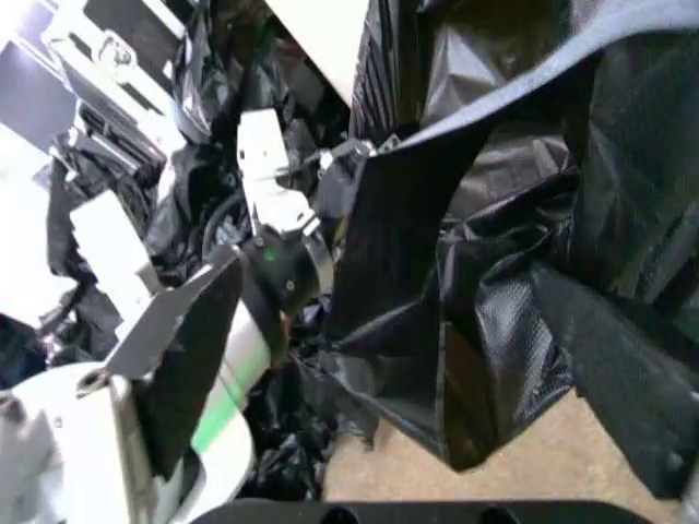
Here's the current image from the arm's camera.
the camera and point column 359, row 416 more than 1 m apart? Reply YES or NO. NO
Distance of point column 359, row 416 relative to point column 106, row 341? 0.591 m
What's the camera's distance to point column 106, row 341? 0.791 m
